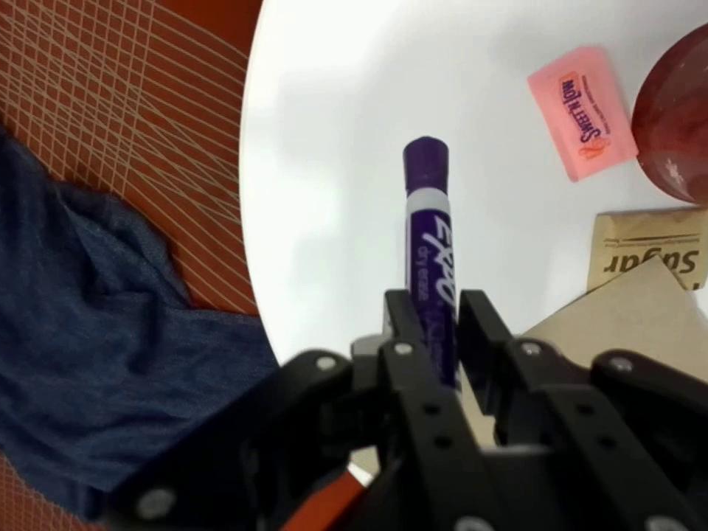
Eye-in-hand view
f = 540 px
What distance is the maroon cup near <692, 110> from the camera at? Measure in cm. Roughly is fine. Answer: around 23 cm
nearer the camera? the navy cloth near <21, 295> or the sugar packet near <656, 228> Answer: the sugar packet
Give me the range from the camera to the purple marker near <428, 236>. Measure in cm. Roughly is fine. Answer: around 18 cm
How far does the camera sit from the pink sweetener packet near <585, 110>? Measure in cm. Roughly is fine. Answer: around 28 cm
